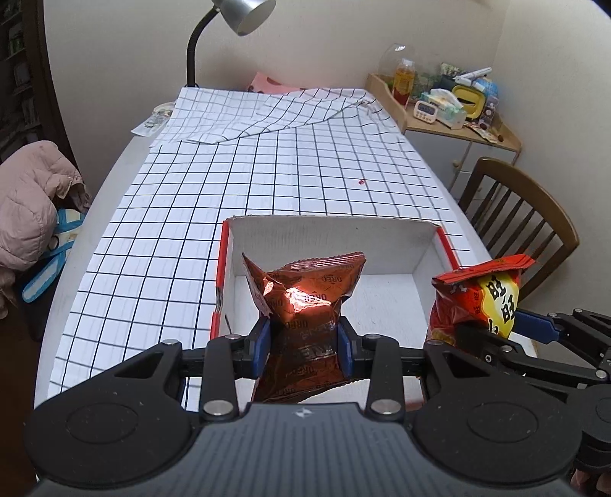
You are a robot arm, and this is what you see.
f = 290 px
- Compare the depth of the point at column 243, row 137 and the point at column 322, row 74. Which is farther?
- the point at column 322, row 74
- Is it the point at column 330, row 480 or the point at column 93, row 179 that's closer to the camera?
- the point at column 330, row 480
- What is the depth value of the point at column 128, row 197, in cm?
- approx. 49.0 centimeters
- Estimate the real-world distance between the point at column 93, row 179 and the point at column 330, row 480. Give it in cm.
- approx. 143.8 centimeters
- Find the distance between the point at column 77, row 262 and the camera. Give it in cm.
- approx. 37.9 centimeters
